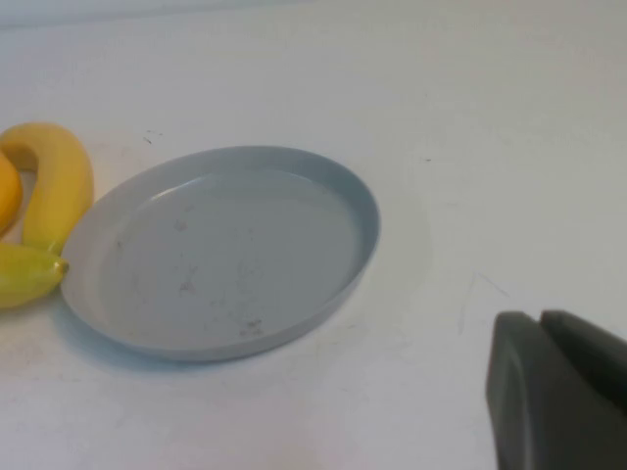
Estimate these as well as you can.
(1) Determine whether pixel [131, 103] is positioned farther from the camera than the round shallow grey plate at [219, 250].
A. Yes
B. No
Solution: A
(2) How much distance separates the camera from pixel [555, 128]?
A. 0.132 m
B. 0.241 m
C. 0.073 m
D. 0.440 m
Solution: D
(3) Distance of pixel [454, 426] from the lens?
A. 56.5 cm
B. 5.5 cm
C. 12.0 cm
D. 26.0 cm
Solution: D
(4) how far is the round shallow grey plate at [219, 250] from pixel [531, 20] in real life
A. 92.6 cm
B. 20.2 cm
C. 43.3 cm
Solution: C
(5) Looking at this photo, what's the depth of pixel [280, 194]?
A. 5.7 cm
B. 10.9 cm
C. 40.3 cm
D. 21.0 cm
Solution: C
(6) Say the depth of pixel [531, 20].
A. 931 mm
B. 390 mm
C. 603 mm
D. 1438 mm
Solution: C
